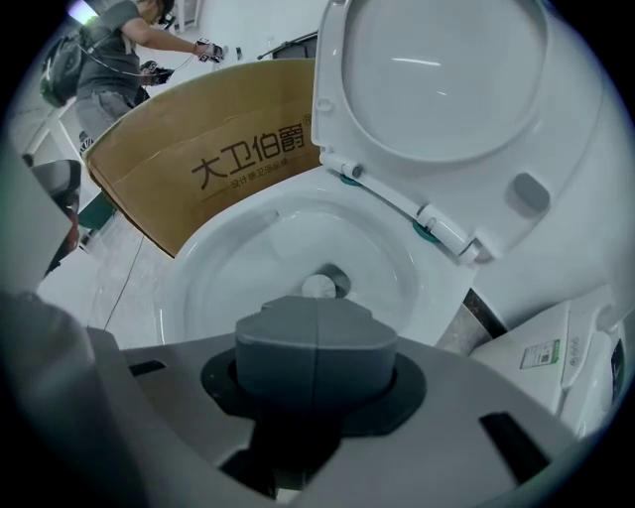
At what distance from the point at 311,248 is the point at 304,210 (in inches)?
3.50

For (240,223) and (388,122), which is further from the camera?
(240,223)

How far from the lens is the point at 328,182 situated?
0.914 ft

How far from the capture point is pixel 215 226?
0.774 ft

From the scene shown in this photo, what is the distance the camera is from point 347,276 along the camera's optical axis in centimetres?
34.4

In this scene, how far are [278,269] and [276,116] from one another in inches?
16.21

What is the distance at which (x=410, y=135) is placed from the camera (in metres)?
0.14

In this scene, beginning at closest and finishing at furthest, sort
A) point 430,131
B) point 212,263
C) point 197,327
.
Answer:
point 430,131
point 197,327
point 212,263

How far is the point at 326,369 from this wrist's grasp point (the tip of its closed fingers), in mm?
52

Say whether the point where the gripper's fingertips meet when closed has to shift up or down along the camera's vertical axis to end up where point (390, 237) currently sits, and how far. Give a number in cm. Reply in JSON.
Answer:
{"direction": "up", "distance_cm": 7.5}

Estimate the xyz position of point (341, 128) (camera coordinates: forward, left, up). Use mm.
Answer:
(204, -41, 205)

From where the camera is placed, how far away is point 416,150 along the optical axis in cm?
13.9

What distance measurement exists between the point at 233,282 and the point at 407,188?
1.118ft

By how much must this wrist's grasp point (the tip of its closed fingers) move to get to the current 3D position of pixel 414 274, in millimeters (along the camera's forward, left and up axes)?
(60, -128, 26)

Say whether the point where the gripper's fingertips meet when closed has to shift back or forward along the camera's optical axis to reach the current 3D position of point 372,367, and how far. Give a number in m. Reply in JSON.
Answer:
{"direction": "back", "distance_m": 0.050}

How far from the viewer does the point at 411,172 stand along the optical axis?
159 millimetres

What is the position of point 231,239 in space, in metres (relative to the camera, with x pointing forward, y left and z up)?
(0.263, 0.162, 0.024)

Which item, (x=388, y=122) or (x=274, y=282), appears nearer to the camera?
(x=388, y=122)

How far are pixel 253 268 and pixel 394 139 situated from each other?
332 mm

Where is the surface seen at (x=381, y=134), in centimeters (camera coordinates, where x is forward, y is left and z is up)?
(16.3, -8.8, 16.1)

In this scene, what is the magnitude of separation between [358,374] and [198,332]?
0.24m

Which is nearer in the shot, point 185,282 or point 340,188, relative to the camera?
point 185,282

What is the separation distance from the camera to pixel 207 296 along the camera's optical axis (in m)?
0.23

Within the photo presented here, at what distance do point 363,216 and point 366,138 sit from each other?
0.12 m

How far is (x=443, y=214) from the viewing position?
150 mm

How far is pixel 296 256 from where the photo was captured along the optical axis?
13.67 inches

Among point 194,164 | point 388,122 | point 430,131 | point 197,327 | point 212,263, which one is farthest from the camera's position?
point 194,164
